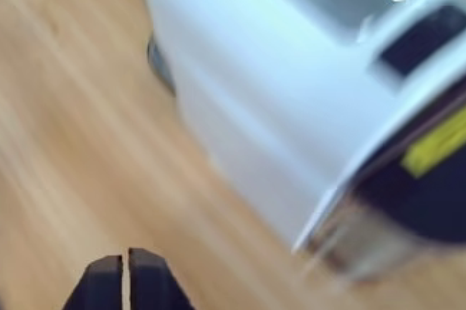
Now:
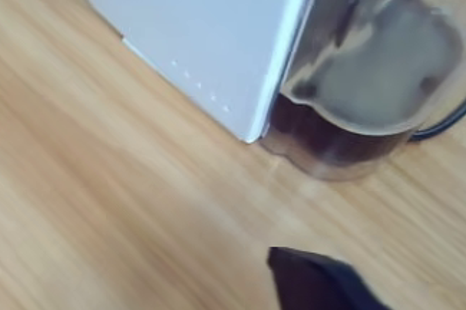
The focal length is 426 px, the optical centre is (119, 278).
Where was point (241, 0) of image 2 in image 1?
[287, 197]
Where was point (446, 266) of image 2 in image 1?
out of view
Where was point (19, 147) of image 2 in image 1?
[129, 231]
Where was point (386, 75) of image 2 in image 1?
[374, 255]
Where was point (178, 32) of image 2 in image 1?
[248, 180]
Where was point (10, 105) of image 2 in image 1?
[125, 199]
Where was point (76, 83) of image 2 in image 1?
[173, 188]
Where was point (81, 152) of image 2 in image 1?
[172, 241]
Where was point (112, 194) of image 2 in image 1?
[191, 274]
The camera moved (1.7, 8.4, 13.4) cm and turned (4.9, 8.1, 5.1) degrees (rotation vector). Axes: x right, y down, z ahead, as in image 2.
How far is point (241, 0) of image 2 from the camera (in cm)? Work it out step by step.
In image 1: (287, 197)
Lens distortion: small
Corrected for the turn = (287, 197) rotated by (-4.9, -8.1, -5.1) degrees = (213, 226)
Disparity in y = 226 − 0 = 226 px
Pixels from centre = 226 − 278 = -52 px
Depth = (focal length × move down − pixels from centre × move ahead) / disparity = (426 × 8.4 − (-52) × 13.4) / 226 = (3578.4 − (-696.8)) / 226 = 4275.2 / 226 = 18.9 cm
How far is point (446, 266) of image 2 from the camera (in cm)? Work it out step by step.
In image 1: out of view, so can't triangulate
Depth by eye ≈ 24.8 cm
